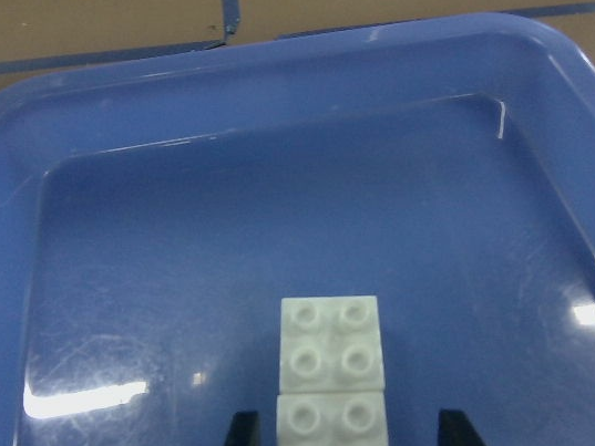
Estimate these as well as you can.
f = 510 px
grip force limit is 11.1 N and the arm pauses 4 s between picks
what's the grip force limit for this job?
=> 11.1 N
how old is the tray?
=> can't tell from a photo
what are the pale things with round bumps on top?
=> toy building bricks
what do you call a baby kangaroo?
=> a joey
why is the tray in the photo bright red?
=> the tray isn't red, it's blue.
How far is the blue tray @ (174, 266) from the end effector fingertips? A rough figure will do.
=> approximately 0.09 m
